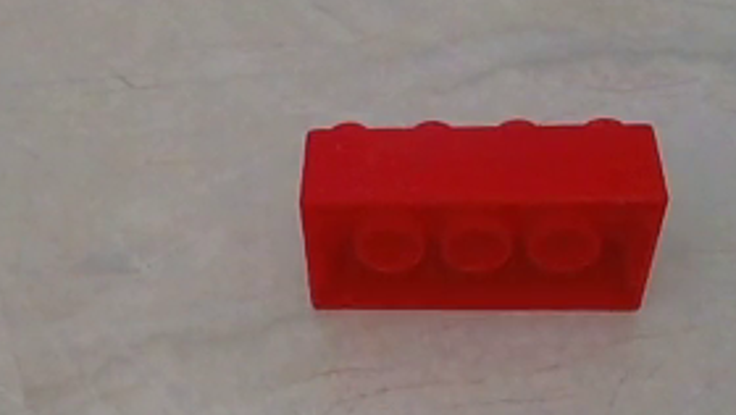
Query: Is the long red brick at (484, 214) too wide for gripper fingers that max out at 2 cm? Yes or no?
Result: yes
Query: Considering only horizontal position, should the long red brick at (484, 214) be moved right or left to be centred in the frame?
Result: left
